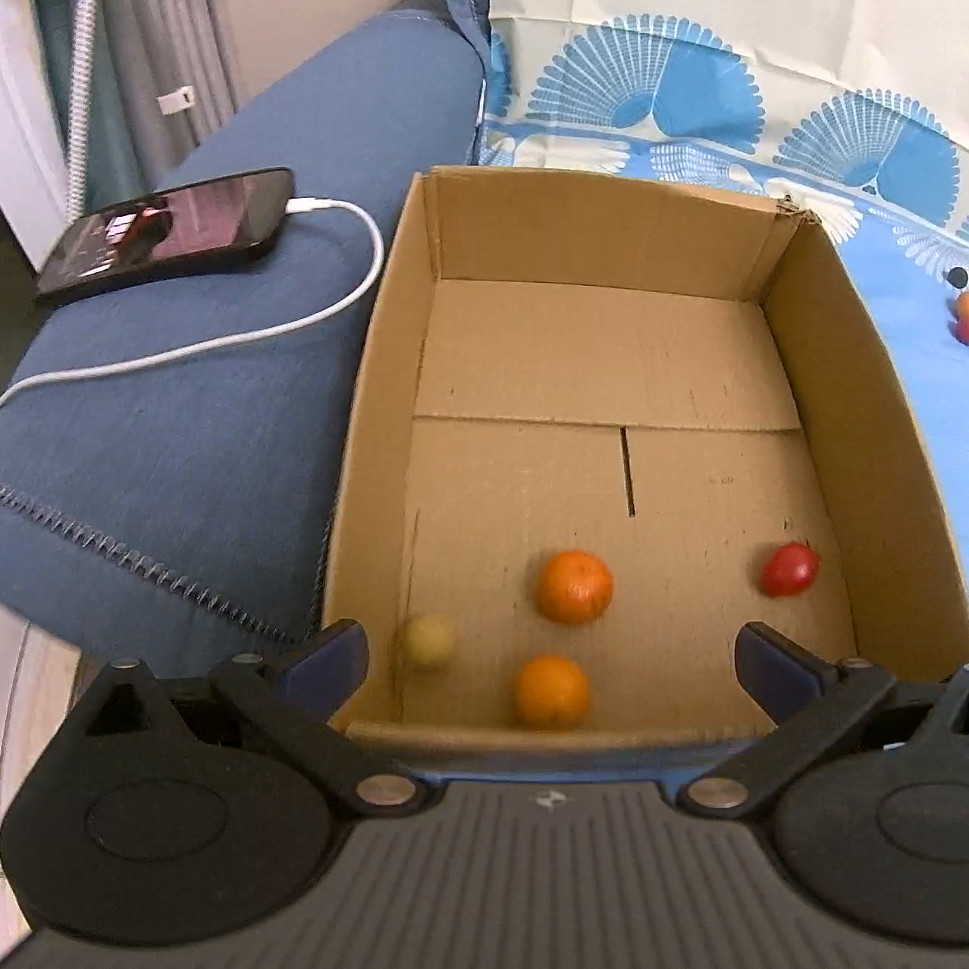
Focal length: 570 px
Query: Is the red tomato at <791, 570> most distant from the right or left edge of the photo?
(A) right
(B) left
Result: B
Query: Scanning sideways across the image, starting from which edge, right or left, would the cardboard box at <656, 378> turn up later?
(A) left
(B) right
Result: A
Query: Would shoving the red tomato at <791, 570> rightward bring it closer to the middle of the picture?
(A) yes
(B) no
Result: B
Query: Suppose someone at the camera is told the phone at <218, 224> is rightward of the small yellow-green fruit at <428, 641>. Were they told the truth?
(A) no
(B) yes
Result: A
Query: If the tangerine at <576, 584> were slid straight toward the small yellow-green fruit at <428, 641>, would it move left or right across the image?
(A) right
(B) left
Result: B
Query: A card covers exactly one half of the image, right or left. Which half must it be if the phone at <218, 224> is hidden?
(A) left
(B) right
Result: A
